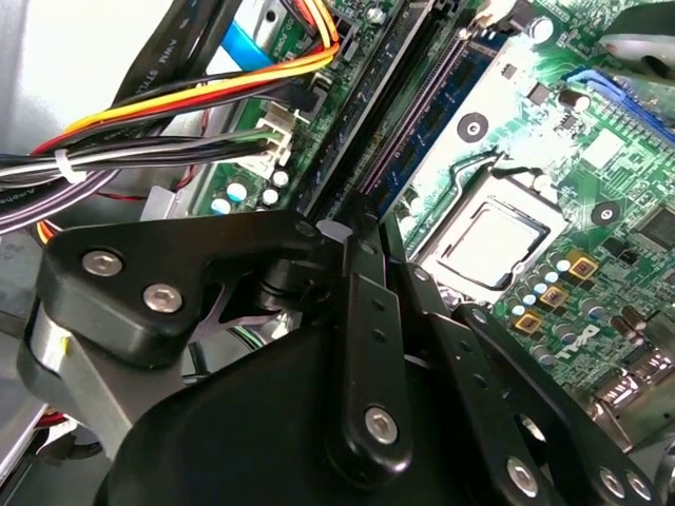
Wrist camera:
the spot at 377,359 depth value = 8 centimeters
the spot at 158,371 depth from viewpoint = 7 centimeters
Distance (the spot at 44,190, the spot at 205,32) = 6 centimeters
